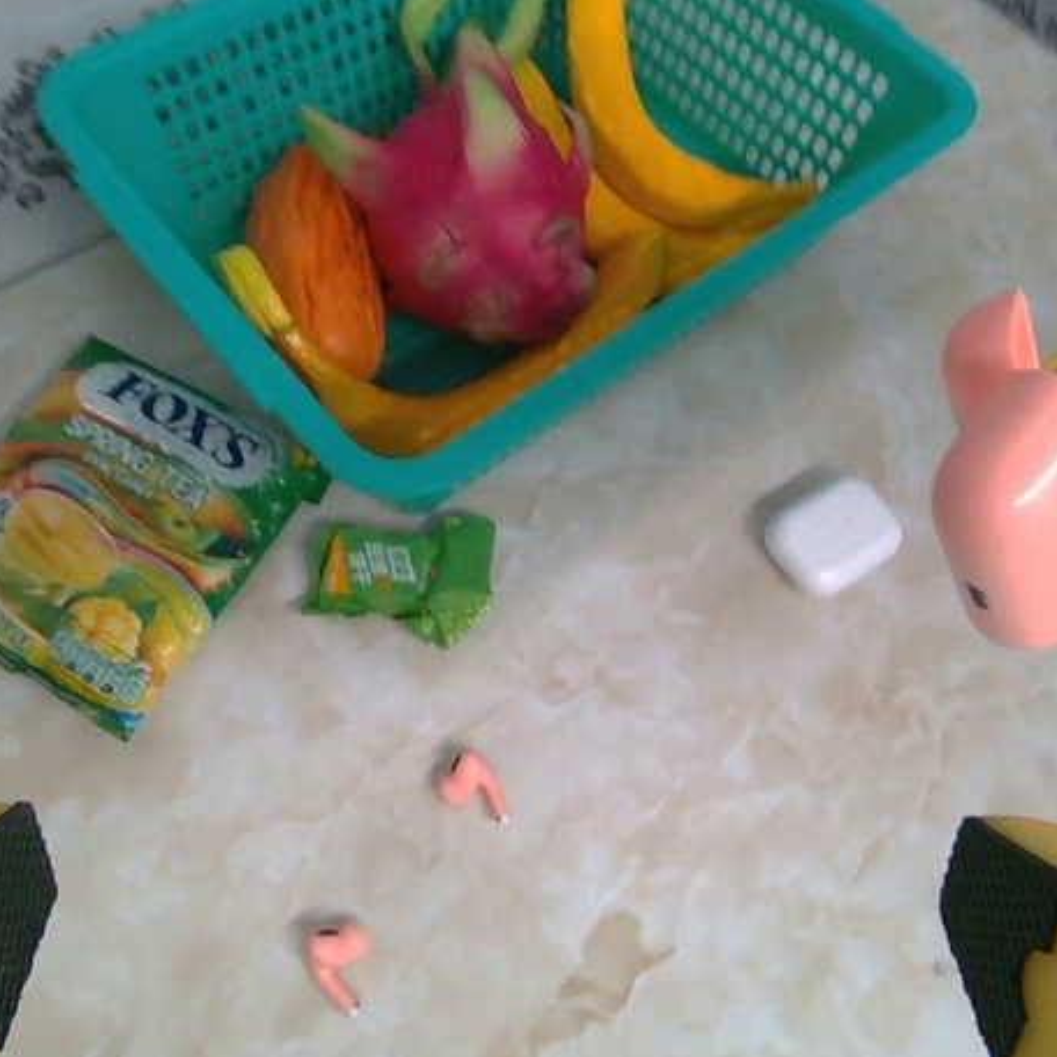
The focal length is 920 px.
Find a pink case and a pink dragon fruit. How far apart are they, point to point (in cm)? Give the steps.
Pink case: at (1028, 487), depth ≈ 15.0 cm
Pink dragon fruit: at (471, 198), depth ≈ 37.8 cm
Offset across the image ≈ 16.2 cm
Depth offset = 37.8 - 15.0 = 22.8 cm
Straight-line distance = √(offset across the image² + depth offset²) = √(16.2² + 22.8²) = 28.0 cm
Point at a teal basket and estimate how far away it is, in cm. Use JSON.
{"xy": [770, 70], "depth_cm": 47.8}
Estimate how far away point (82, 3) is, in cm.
38.6
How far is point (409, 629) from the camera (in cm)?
39.5
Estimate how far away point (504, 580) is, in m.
0.408
